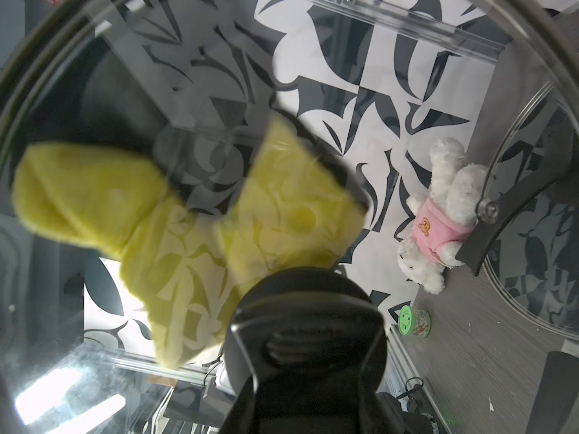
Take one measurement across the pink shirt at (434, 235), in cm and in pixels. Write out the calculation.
Actual size ≈ 8.9 cm
Edges: (423, 254), (447, 217)
Size in the image = √((447 − 423)² + (254 − 217)²) = 44 px
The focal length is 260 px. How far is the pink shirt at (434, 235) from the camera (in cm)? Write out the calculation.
Distance from the camera = focal length × actual size / size in the image = 260 × 8.9 / 44 = 52.6 cm
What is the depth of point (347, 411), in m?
0.078
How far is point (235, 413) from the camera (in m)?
0.074
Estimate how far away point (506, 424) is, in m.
0.397
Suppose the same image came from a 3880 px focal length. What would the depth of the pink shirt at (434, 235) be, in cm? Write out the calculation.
Distance from the camera = focal length × actual size / size in the image = 3880 × 8.9 / 44 = 784.8 cm
